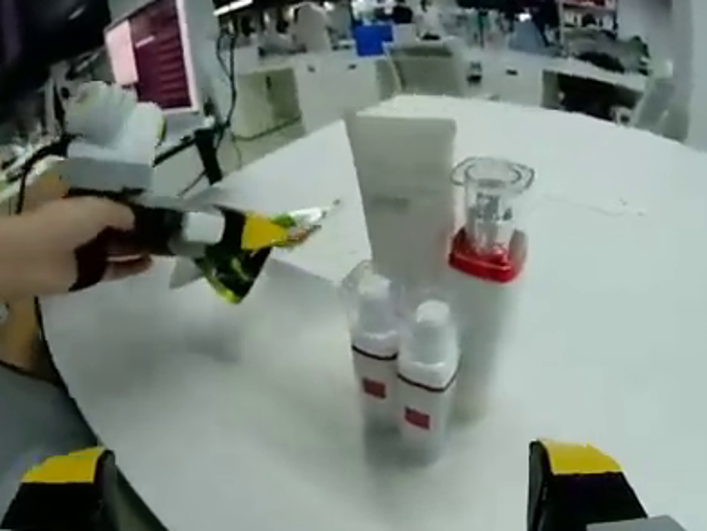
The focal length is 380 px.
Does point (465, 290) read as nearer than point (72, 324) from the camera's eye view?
Yes

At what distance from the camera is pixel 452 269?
0.195 metres

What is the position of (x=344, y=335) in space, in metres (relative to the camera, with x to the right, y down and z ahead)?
(-0.008, 0.061, 0.331)

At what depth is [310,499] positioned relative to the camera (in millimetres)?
210

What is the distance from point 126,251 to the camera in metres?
0.258

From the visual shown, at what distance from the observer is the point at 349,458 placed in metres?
0.234

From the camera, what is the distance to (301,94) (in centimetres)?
287.6

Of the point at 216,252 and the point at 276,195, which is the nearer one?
the point at 216,252

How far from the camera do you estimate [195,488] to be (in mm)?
218

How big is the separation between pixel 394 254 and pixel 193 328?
24.3 centimetres

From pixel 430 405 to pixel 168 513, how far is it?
0.639 feet

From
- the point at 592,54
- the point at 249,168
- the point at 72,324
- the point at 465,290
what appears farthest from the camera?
the point at 592,54

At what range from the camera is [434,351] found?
17.2 centimetres

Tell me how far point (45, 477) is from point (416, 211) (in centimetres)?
20.0

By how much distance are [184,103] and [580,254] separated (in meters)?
0.620

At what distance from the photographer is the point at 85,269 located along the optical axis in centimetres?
23.1

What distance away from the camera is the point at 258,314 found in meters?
0.368

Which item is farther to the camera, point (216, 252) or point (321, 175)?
point (321, 175)

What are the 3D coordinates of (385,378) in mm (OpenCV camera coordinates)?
(19, 63, 207)

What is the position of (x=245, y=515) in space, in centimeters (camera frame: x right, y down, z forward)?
(-6.7, 16.2, 20.2)

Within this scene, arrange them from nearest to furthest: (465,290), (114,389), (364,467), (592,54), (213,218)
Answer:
(465,290)
(364,467)
(213,218)
(114,389)
(592,54)

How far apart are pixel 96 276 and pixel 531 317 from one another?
1.208 ft

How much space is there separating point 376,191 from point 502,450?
0.187 metres
